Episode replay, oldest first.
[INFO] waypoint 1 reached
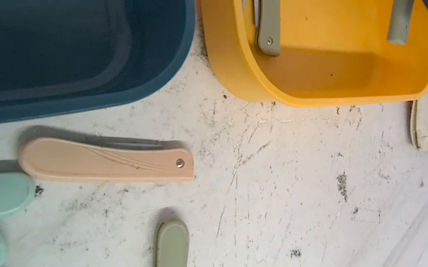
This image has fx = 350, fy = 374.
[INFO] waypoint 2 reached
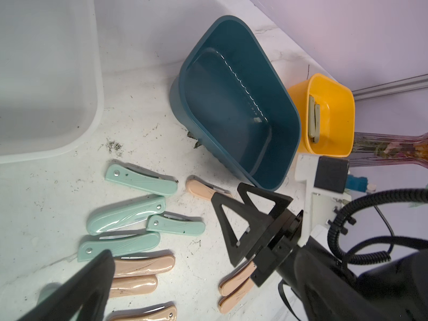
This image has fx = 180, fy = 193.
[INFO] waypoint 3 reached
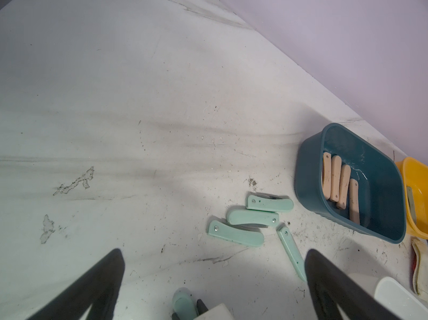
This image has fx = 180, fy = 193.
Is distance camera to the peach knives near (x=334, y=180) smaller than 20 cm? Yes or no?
no
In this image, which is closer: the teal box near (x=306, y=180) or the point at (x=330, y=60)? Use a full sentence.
Of the two, the teal box near (x=306, y=180) and the point at (x=330, y=60), the one nearest the camera is the teal box near (x=306, y=180).
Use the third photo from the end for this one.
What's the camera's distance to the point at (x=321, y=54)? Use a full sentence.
Seen from the camera, the point at (x=321, y=54) lies at a depth of 33.2 cm.
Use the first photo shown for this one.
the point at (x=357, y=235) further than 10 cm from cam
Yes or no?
yes
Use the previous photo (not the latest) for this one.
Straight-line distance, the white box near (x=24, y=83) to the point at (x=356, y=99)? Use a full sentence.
The distance of the white box near (x=24, y=83) from the point at (x=356, y=99) is about 87.8 cm.
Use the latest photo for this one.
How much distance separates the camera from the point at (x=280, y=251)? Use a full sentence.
The distance from the camera to the point at (x=280, y=251) is 30.7 cm.
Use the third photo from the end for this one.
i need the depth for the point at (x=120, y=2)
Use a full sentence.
From the lens, the point at (x=120, y=2) is about 24.1 cm away.
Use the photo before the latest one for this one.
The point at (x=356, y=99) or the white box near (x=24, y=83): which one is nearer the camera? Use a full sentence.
For the point at (x=356, y=99) versus the white box near (x=24, y=83), closer to the camera is the white box near (x=24, y=83).
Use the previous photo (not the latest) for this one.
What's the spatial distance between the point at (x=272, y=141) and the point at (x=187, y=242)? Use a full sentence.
The real-world distance between the point at (x=272, y=141) and the point at (x=187, y=242) is approximately 25.3 cm.
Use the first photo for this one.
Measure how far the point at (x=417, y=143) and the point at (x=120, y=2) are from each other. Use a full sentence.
The 3D distance between the point at (x=417, y=143) and the point at (x=120, y=2) comes to 35.6 cm.
